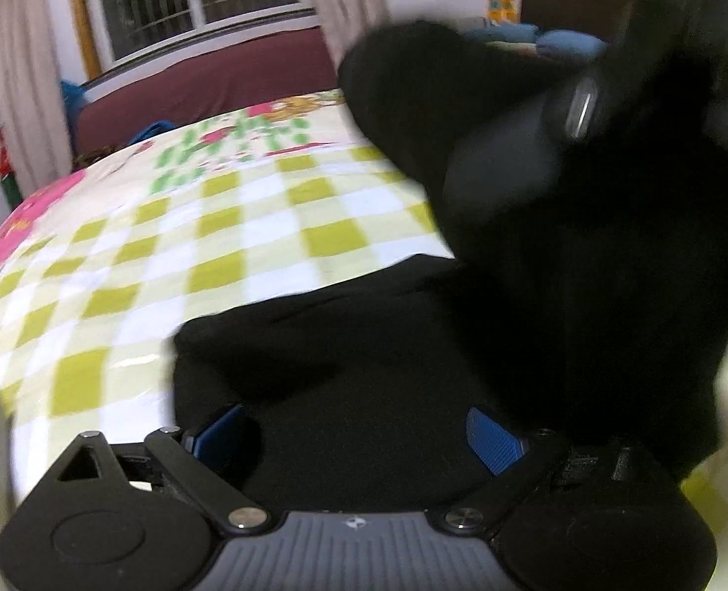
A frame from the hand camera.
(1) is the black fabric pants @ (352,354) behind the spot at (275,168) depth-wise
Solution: No.
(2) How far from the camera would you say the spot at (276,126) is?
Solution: 69.7 cm.
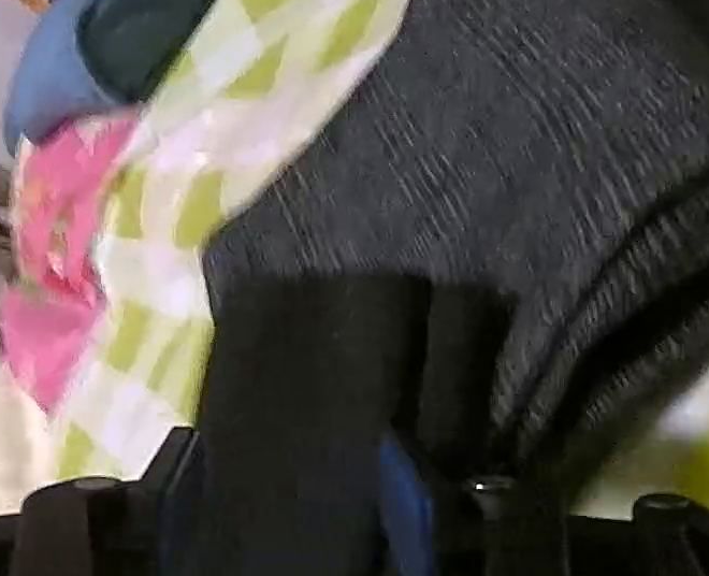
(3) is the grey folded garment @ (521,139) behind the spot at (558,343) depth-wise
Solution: Yes.
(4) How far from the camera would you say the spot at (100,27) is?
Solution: 57.1 cm.
